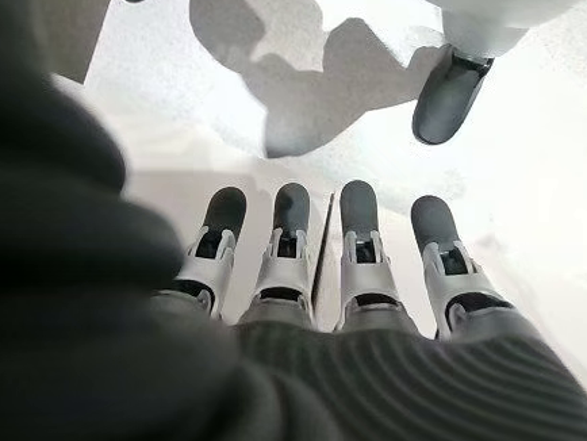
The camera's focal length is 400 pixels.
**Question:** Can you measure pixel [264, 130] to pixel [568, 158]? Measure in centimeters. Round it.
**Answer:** 39 cm.

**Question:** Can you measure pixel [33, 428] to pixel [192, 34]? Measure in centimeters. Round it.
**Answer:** 58 cm.

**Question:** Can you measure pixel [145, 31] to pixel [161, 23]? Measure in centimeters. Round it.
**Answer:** 3 cm.

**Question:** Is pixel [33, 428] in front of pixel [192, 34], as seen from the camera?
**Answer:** Yes.

